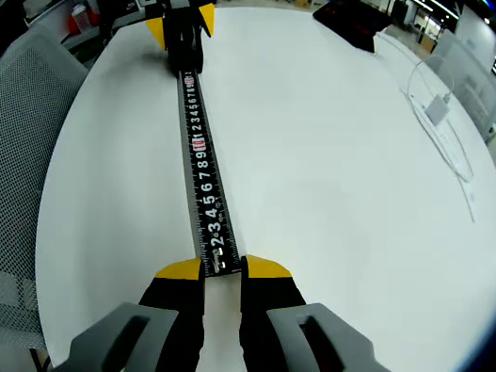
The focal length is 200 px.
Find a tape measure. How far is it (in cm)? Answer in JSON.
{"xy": [209, 214], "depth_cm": 13.5}
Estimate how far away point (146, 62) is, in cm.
28.0
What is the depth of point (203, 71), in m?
0.252
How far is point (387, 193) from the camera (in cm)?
15.0
